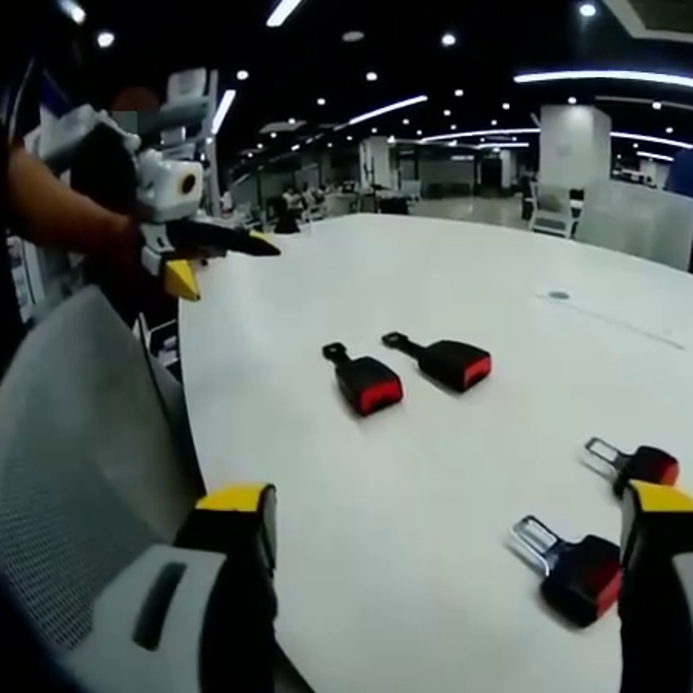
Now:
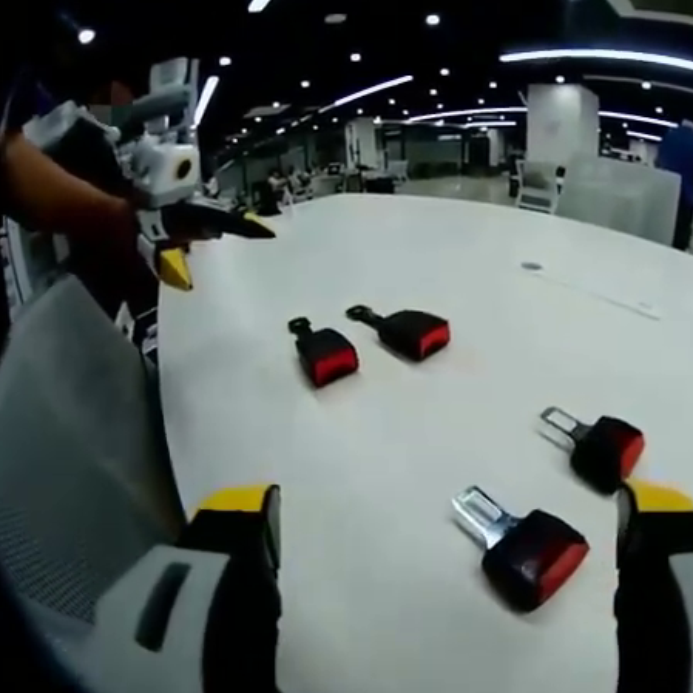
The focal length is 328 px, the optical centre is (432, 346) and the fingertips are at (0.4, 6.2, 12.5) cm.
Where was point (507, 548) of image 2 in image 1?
[564, 571]
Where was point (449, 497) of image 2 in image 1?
[506, 527]
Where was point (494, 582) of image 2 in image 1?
[553, 603]
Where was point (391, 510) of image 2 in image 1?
[448, 539]
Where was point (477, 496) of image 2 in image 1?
[533, 524]
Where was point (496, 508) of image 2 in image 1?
[550, 535]
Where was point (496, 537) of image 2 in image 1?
[553, 562]
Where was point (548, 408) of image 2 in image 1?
[591, 439]
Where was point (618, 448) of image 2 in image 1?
[656, 475]
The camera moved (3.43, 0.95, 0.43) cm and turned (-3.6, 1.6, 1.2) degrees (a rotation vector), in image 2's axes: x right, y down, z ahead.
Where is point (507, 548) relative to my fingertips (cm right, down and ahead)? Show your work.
Same point in image 1: (564, 571)
Lens distortion: too large to triangulate
Estimated depth ≈ 14.3 cm
Right of the camera ≈ 3.9 cm
Down from the camera ≈ 10.5 cm
Offset = (right, down, depth) − fingertips = (3.9, 10.5, 14.3) − (0.4, 6.2, 12.5) = (3.5, 4.3, 1.8) cm
If I closed now, would that point be between the fingertips? no
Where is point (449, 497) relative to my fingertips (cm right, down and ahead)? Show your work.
Same point in image 1: (506, 527)
Lens distortion: too large to triangulate
Estimated depth ≈ 20.1 cm
Right of the camera ≈ 1.1 cm
Down from the camera ≈ 10.1 cm
Offset = (right, down, depth) − fingertips = (1.1, 10.1, 20.1) − (0.4, 6.2, 12.5) = (0.7, 3.9, 7.6) cm
If I closed now, would that point be between the fingertips? no
